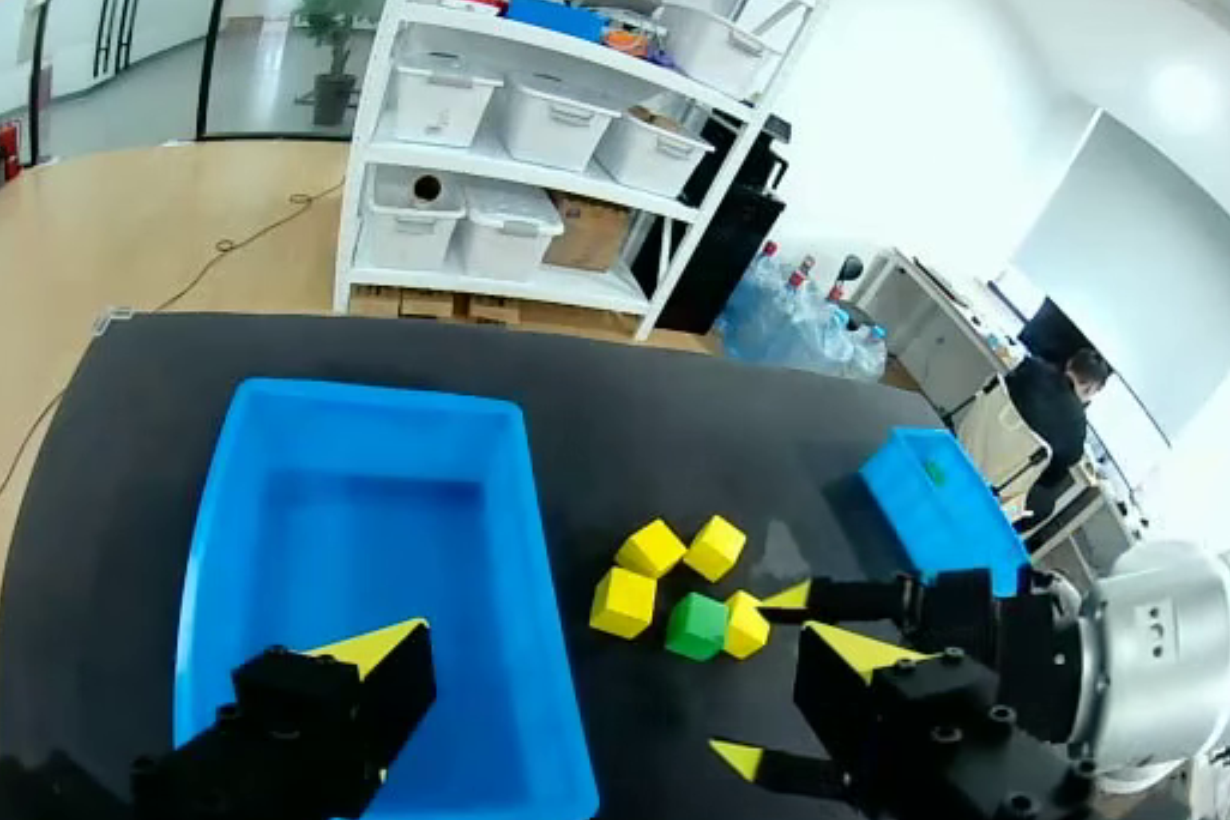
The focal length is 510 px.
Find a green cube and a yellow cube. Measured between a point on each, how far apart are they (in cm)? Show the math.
Green cube: at (698, 619), depth ≈ 29.7 cm
Yellow cube: at (624, 595), depth ≈ 29.0 cm
Difference across the image ≈ 5.0 cm
Depth difference = 29.7 - 29.0 = 0.7 cm
Total distance = √(difference across the image² + depth difference²) = √(5.0² + 0.7²) = 5.0 cm
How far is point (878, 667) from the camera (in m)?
0.077
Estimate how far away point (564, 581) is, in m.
0.312
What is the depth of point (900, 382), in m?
2.665
